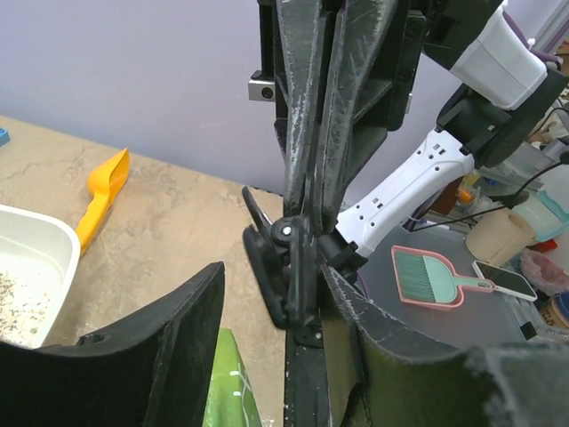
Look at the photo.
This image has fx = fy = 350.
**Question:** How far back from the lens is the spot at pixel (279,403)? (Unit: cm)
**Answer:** 45.2

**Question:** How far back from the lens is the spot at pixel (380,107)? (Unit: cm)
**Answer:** 15.4

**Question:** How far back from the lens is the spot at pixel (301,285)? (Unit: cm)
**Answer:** 10.8

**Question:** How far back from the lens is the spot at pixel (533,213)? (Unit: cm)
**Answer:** 217.6

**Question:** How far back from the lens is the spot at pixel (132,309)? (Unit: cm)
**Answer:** 47.2

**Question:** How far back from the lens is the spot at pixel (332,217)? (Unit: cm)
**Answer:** 10.8

